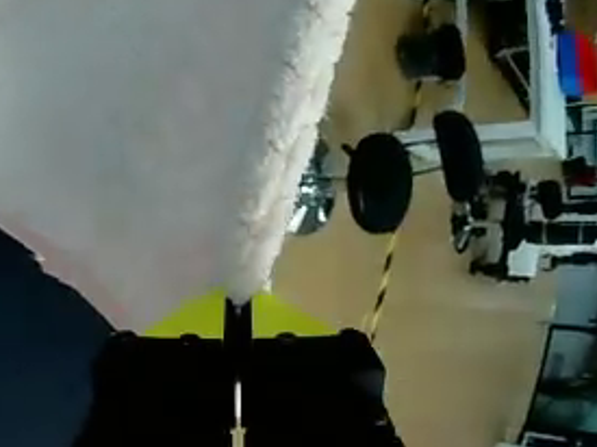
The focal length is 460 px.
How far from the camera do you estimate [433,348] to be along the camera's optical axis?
2.464 metres

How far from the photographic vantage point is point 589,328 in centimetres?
403.7

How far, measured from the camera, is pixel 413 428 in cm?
242.6

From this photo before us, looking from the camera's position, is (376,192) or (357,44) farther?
(357,44)

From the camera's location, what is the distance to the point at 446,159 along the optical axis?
1369 mm

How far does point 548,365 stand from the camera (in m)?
4.309

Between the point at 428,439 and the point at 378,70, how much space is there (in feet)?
7.249

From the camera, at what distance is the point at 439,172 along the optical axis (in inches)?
92.89

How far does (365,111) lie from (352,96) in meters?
0.101

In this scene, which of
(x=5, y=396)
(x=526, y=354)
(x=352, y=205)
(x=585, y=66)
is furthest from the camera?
(x=526, y=354)

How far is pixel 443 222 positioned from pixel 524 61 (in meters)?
1.422

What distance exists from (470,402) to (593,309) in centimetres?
231.6

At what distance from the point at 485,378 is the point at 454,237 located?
4.485ft

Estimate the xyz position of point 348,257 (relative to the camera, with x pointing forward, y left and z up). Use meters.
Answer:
(1.851, -0.202, -0.139)

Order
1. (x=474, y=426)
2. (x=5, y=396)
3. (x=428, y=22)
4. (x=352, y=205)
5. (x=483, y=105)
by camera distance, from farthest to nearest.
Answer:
1. (x=474, y=426)
2. (x=483, y=105)
3. (x=428, y=22)
4. (x=352, y=205)
5. (x=5, y=396)

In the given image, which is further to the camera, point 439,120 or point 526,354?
point 526,354

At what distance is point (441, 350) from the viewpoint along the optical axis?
254.3 cm

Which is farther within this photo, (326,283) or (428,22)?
(428,22)

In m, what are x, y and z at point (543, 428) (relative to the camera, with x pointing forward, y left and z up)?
(4.049, -2.635, -2.304)

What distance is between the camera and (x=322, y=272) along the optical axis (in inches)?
68.80

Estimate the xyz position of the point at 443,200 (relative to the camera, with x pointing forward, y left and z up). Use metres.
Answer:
(2.420, -0.796, 0.102)

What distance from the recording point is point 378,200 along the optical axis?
136.2 cm

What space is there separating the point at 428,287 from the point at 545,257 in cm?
104.7
